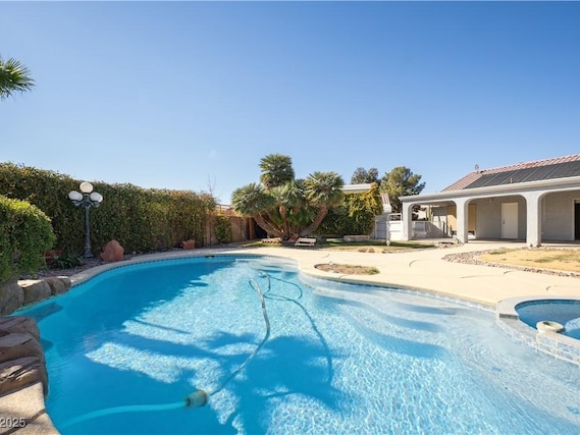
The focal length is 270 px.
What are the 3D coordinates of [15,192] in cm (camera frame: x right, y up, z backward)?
(-1036, 96, -1030)

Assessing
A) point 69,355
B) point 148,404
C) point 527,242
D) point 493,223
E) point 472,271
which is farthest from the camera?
point 493,223

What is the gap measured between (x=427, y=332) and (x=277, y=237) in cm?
1544

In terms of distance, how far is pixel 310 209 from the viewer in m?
19.2

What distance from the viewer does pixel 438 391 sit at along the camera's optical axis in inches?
145

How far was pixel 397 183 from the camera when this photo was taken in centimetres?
4589

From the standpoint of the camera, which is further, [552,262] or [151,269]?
[151,269]

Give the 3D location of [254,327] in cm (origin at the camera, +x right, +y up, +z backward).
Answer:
(-77, -240, -585)

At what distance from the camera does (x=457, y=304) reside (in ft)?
20.5

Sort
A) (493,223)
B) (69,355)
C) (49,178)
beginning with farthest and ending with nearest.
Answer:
(493,223) > (49,178) > (69,355)

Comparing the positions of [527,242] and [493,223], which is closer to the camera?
[527,242]

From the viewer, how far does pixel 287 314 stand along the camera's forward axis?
262 inches

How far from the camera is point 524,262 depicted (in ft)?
32.4

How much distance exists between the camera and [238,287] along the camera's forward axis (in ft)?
29.9

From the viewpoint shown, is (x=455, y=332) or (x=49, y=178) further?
(x=49, y=178)

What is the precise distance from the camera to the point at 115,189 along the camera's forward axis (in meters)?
14.3

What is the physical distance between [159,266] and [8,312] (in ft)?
22.8

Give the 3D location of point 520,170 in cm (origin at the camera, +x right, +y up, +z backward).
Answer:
(1678, 341, -1915)

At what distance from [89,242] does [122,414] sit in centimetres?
1157

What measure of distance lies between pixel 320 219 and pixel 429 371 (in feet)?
49.4

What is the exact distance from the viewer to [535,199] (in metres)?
13.9

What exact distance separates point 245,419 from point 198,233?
16.6 metres

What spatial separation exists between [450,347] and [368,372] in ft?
5.78
